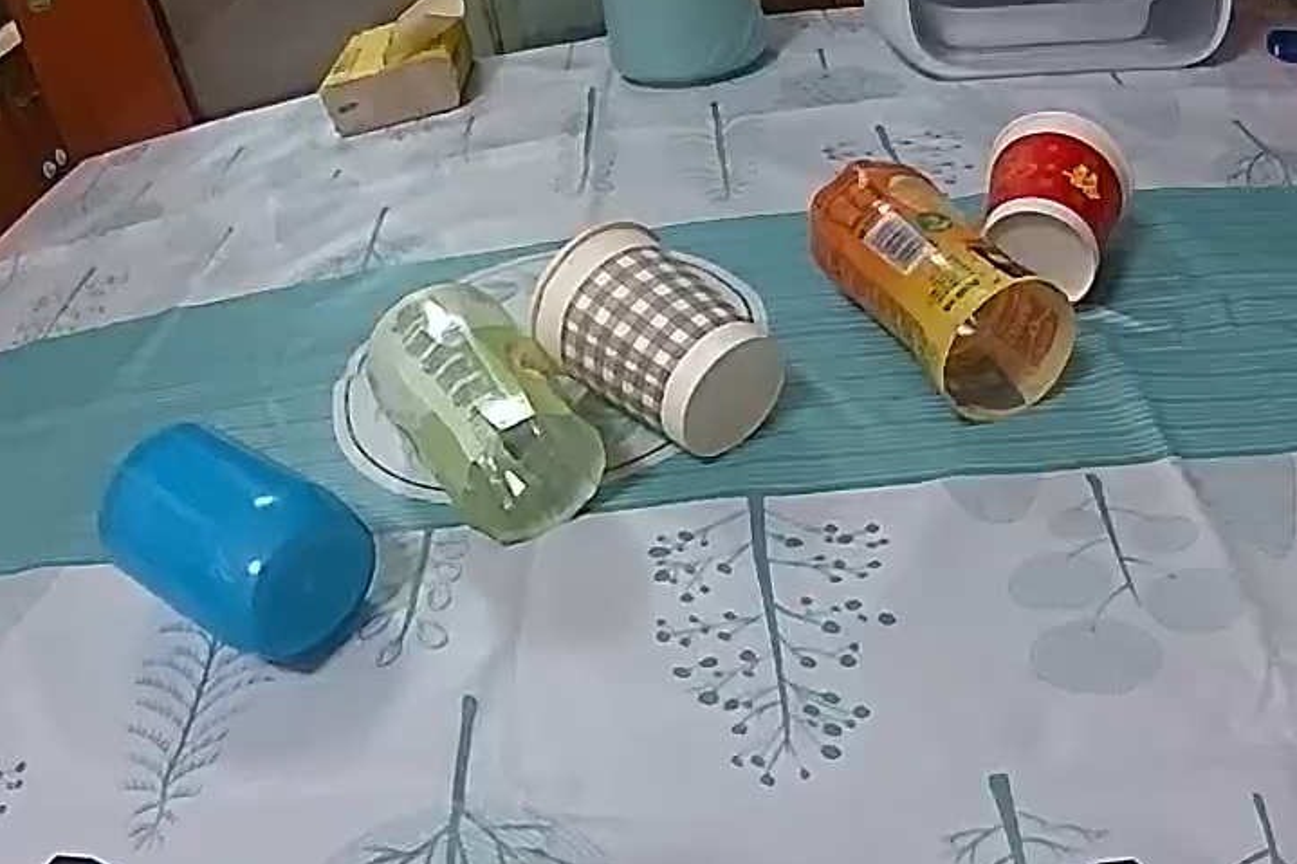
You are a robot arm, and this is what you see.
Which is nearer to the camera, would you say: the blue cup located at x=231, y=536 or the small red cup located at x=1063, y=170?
blue cup

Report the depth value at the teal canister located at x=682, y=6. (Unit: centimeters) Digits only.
85.5

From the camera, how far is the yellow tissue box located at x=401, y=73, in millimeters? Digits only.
947

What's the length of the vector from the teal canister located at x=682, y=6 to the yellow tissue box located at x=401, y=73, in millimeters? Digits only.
271

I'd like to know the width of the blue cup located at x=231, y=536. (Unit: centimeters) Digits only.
8.1

